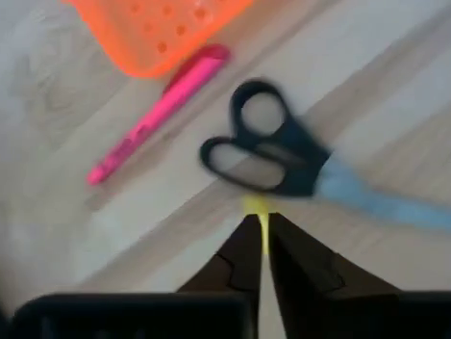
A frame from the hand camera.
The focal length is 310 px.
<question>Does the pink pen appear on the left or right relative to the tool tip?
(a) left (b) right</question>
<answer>(a)</answer>
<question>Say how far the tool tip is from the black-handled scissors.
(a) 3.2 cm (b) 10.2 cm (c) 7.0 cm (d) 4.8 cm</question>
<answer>(b)</answer>
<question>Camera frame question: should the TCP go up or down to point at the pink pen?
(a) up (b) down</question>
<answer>(a)</answer>
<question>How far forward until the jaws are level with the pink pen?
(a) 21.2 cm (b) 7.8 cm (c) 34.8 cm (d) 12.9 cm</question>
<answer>(d)</answer>
